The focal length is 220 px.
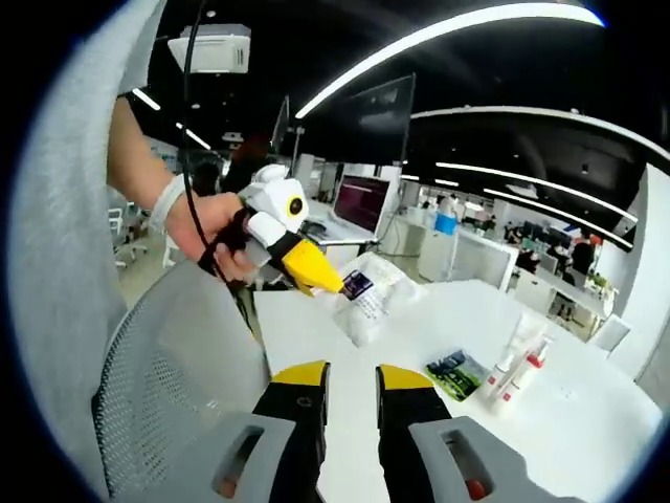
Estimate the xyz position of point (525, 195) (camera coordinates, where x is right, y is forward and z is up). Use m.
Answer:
(4.477, 4.126, 1.710)

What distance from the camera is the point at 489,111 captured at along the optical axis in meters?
2.014

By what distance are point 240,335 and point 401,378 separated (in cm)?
29.1

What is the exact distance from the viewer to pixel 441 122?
308.2 cm

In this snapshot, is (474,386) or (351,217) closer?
(474,386)

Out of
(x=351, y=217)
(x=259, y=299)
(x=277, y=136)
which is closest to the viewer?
(x=259, y=299)

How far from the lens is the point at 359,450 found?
21.7 centimetres

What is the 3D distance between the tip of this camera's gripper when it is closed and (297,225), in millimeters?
178

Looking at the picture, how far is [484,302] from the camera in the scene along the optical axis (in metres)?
0.799

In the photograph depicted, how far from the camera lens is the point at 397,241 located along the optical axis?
3845 millimetres

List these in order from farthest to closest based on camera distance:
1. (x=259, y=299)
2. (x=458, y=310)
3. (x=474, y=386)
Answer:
1. (x=458, y=310)
2. (x=259, y=299)
3. (x=474, y=386)

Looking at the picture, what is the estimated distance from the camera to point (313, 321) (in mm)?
499

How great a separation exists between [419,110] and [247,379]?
4.000 meters

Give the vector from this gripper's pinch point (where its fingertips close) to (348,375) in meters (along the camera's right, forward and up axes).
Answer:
(-0.013, 0.230, -0.145)

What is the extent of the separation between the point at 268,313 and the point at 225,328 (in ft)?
0.755

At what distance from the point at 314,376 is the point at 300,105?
14.053 feet

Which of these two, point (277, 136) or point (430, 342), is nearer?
point (430, 342)

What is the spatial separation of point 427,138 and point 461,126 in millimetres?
1165

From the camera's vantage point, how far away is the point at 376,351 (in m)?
0.435

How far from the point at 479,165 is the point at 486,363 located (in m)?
5.223

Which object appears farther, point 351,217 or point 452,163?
point 452,163

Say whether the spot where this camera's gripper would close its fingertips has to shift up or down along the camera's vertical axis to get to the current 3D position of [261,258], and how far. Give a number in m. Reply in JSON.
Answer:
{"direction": "up", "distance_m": 0.059}

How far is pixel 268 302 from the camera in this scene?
534 millimetres

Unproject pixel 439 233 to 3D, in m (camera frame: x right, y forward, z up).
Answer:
(1.227, 2.826, 0.401)

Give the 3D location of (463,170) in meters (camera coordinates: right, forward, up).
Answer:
(2.843, 4.648, 2.298)

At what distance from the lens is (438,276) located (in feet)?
9.328

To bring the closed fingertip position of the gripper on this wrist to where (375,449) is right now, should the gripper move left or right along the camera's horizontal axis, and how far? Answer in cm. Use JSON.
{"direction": "right", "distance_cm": 2.5}
